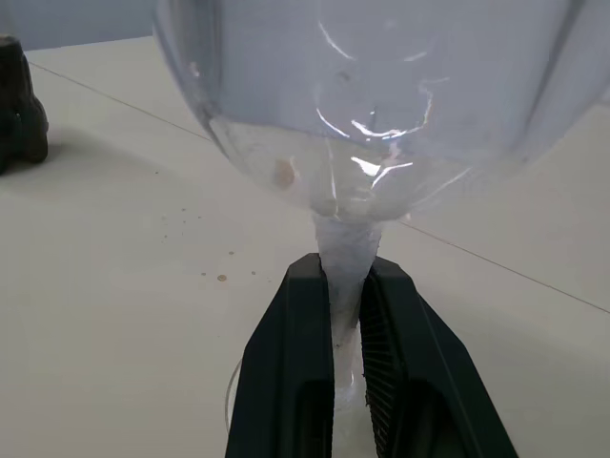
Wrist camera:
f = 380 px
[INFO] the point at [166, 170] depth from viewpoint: 26.0 cm
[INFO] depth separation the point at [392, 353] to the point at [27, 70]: 16.7 cm
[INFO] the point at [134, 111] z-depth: 34.2 cm
